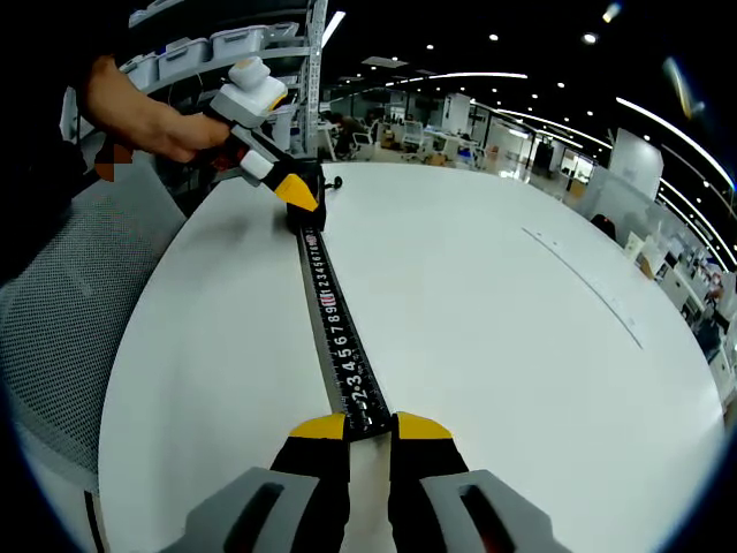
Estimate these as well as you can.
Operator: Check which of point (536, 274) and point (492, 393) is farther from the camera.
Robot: point (536, 274)
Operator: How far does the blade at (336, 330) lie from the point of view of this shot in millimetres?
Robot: 157mm
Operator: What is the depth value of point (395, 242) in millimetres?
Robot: 276mm
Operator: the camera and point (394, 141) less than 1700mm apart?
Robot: no
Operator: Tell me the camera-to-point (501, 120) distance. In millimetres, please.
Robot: 4008mm
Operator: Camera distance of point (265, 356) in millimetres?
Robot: 149mm
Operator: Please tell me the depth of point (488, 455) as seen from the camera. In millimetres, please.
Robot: 109mm
